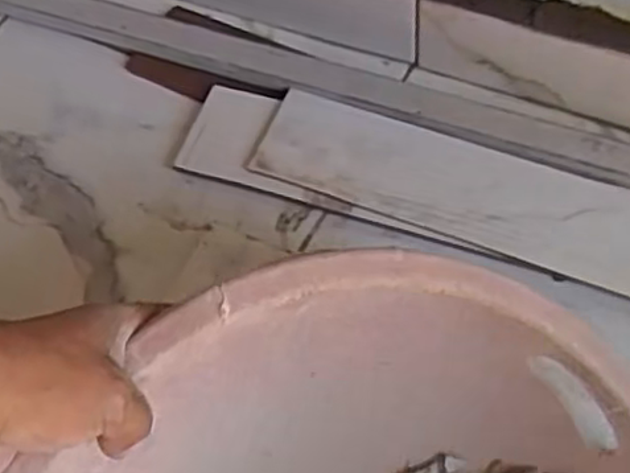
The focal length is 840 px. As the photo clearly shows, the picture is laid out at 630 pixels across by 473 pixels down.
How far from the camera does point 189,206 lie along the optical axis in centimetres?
74.5

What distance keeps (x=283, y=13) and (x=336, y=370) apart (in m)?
0.40

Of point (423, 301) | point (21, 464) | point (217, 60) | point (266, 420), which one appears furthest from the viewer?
point (217, 60)

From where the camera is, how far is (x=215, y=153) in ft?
2.48

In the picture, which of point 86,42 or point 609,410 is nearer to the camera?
point 609,410

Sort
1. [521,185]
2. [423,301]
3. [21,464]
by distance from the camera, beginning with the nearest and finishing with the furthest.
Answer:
[21,464] < [423,301] < [521,185]

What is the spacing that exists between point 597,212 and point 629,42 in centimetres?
13.7

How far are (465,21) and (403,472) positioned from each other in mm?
379

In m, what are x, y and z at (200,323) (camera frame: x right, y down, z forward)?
(-0.058, 0.044, 0.438)

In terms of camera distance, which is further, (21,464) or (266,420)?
(266,420)

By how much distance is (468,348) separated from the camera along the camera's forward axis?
1.809ft

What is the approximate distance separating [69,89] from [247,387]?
0.41m

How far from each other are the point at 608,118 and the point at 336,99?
24.3 cm

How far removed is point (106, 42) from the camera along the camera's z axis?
2.766 ft

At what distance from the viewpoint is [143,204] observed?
75.3cm

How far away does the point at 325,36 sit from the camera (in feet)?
2.69

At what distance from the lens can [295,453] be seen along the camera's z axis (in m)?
0.58

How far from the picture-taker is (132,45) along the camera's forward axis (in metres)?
0.83

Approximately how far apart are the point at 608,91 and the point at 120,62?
0.47 m

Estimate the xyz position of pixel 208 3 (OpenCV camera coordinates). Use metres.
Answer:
(-0.110, -0.240, 0.863)

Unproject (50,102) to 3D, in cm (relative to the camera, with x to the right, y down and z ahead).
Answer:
(-25.3, -12.9, 81.9)

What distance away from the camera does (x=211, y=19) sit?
0.85m

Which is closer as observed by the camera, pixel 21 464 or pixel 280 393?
pixel 21 464
